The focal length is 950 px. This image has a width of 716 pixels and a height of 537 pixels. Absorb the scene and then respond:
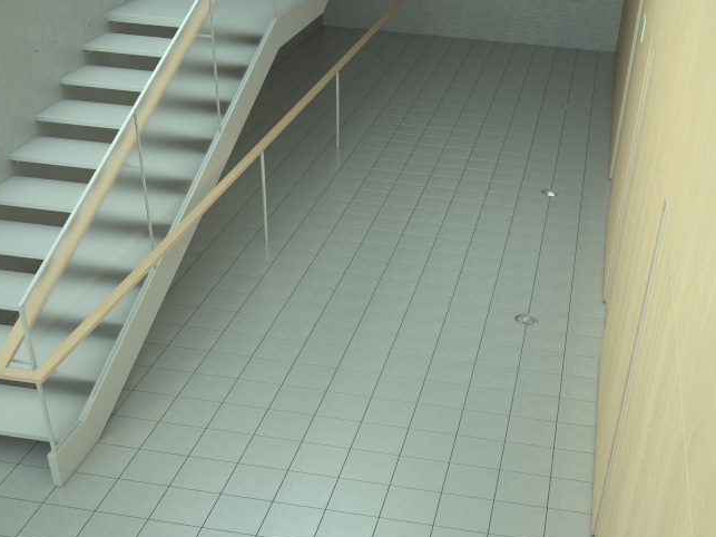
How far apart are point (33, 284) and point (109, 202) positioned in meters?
1.00

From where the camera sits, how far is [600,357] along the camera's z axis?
704 centimetres

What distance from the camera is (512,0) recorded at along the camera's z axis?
1602 cm

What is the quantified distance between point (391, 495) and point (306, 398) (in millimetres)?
1220

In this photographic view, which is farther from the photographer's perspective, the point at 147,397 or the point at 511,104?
the point at 511,104

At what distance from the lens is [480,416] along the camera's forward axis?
21.0 ft

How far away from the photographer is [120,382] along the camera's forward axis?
20.8ft

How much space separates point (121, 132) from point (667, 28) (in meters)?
3.27

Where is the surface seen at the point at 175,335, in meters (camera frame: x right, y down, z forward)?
(-1.38, 0.52, 7.35)

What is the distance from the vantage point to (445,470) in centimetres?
581

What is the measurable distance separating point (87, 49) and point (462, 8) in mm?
8520

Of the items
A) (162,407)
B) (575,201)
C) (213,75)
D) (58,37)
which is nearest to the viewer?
(162,407)

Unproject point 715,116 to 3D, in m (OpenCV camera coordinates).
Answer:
(1.13, -0.47, 3.15)

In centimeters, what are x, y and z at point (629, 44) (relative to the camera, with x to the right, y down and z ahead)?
(290, -231, 1084)

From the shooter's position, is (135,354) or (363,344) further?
(363,344)

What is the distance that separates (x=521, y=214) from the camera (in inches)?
383

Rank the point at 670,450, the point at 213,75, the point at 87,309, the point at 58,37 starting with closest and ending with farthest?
1. the point at 670,450
2. the point at 87,309
3. the point at 213,75
4. the point at 58,37

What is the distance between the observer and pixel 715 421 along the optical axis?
2189 mm

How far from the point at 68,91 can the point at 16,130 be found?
91cm

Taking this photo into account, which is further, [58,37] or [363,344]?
[58,37]

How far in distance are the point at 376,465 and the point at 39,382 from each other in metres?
2.03

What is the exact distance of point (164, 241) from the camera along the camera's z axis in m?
6.76

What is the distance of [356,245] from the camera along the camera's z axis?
894cm
